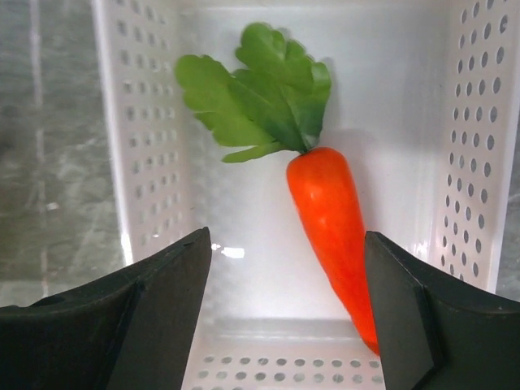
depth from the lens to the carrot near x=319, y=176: 22.8 centimeters.
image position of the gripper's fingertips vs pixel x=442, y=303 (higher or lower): Higher.
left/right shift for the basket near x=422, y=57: Right 9.0 centimeters.
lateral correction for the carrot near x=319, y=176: Right.
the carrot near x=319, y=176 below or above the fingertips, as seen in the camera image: Above.
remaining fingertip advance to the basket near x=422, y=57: 14.9 centimeters.
